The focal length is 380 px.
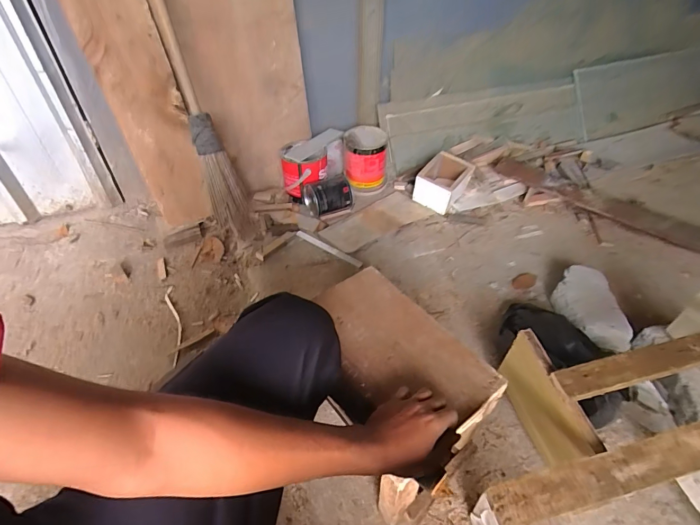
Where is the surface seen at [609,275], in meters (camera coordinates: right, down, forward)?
(0.693, 0.036, 1.016)

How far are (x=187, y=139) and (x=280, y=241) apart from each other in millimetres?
397

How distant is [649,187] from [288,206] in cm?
127.7

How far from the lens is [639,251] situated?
1.090 meters

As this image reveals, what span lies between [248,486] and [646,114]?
2.052m

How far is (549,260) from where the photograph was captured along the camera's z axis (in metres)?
1.076

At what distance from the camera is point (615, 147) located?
5.228 feet

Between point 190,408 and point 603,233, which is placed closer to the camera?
point 190,408

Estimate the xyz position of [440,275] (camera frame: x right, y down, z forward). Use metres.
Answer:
(0.245, 0.037, 1.032)

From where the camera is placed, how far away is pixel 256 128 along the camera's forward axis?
123.1 cm

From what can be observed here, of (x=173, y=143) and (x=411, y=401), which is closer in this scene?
(x=411, y=401)

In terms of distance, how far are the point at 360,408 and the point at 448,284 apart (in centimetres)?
54.8

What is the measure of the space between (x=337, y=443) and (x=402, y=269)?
27.31 inches

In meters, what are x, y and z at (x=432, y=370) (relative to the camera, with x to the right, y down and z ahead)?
(0.128, 0.167, 0.585)

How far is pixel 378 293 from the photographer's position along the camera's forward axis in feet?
2.294

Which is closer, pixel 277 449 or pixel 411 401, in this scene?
pixel 277 449

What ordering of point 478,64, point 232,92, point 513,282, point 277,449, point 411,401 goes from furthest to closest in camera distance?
point 478,64
point 232,92
point 513,282
point 411,401
point 277,449

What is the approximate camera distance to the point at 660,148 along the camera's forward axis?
157.7 cm

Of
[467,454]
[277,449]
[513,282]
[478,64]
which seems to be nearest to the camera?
[277,449]

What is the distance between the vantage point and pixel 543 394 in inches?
23.72

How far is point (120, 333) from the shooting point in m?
0.948

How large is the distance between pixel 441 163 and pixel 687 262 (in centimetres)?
74.2

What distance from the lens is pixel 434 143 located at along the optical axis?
1412mm
